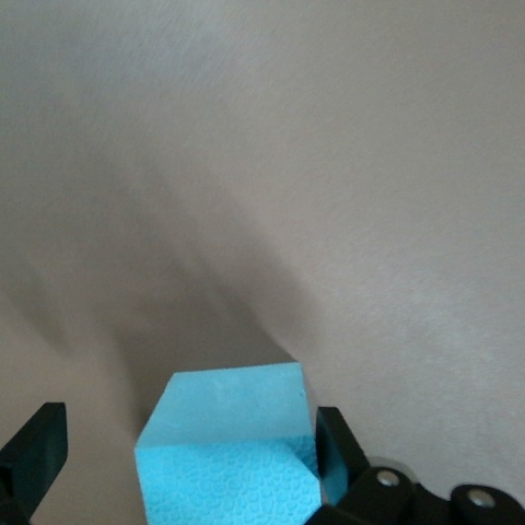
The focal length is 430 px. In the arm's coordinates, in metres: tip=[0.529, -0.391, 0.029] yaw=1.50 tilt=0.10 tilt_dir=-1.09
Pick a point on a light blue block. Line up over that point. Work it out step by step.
Light blue block: at (232, 448)
Going straight down, the gripper lands at: (192, 427)
Offset right in the image: about 0.017 m
Offset up in the image: about 0.009 m (as if seen from straight overhead; perspective puts the point's pixel below the landing spot)
Image right, in the arm's axes = (cos(yaw), sin(yaw)) = (cos(1.50), sin(1.50)) = (0.071, 0.997)
Image up, in the arm's axes = (-sin(yaw), cos(yaw)) = (-0.997, 0.071)
Move = offset right * image right + offset up * image up = 0.017 * (0.071, 0.997) + 0.009 * (-0.997, 0.071) = (-0.008, 0.018) m
Target = tip + move = (0.529, -0.391) + (-0.008, 0.018) = (0.521, -0.373) m
Distance to move = sqrt((-0.008)^2 + 0.018^2) = 0.01970 m
Lined up to begin with (within 0.02 m)? 0.01970 < 0.02, so yes
